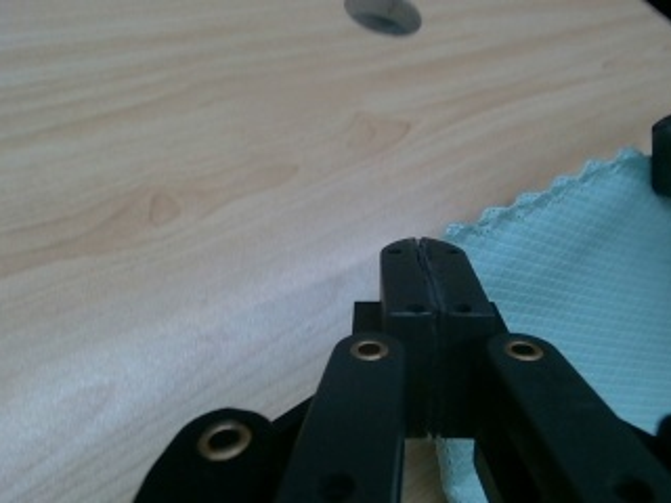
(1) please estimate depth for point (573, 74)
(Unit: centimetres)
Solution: 28.5 cm
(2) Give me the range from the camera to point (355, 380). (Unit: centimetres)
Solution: 6.4 cm
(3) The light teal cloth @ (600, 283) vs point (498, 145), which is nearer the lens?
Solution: the light teal cloth @ (600, 283)
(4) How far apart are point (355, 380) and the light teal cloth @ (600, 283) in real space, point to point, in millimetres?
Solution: 109 mm
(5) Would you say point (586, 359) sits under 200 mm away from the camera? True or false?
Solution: true
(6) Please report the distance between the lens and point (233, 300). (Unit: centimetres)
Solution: 16.7 cm
